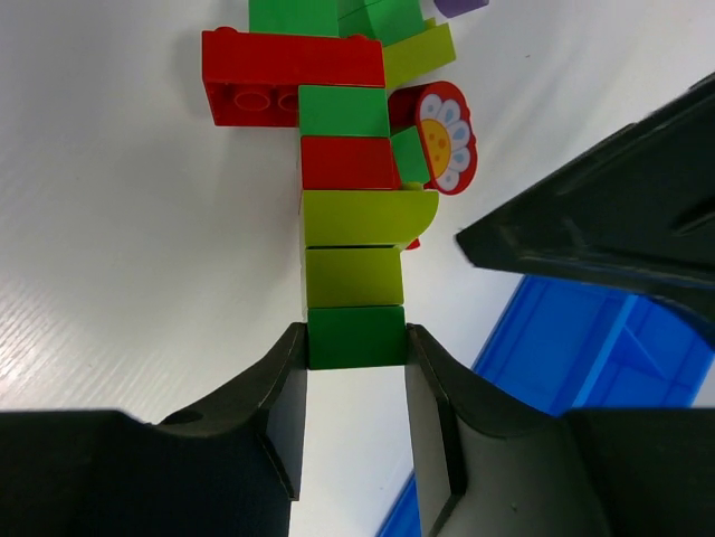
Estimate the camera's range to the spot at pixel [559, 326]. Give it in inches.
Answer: 12.6 in.
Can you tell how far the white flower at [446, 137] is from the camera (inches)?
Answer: 9.6 in.
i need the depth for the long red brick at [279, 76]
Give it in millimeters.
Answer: 148 mm.
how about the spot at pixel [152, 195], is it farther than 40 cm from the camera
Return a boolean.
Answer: False
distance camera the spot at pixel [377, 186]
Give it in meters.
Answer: 0.147 m.
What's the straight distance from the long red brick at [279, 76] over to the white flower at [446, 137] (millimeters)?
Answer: 121 mm.
